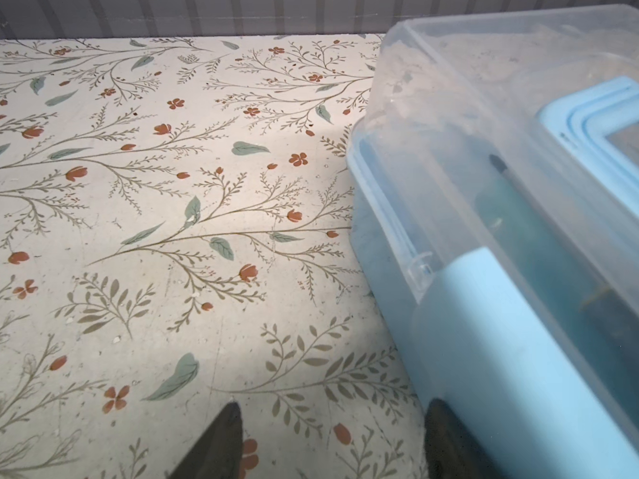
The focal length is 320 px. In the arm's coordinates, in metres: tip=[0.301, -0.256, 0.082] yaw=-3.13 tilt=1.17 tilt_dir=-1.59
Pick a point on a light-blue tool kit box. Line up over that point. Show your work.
Light-blue tool kit box: at (570, 150)
Spot straight below the gripper: (321, 461)
Error right in the image ~ 0.063 m
Error up in the image ~ 0.051 m
Image right, in the arm's axes = (cos(yaw), sin(yaw)) = (cos(-3.13), sin(-3.13)) = (-1.000, -0.012)
Image up, in the arm's axes = (-sin(yaw), cos(yaw)) = (0.012, -1.000)
Move = error right * image right + error up * image up = 0.063 * (-1.000, -0.012) + 0.051 * (0.012, -1.000) = (-0.062, -0.052) m
New position = tip + move = (0.301, -0.256) + (-0.062, -0.052) = (0.239, -0.308) m
Distance to move = sqrt((-0.062)**2 + (-0.052)**2) = 0.081 m
Lined up before moving (within 0.02 m)? 0.081 >= 0.02, so no
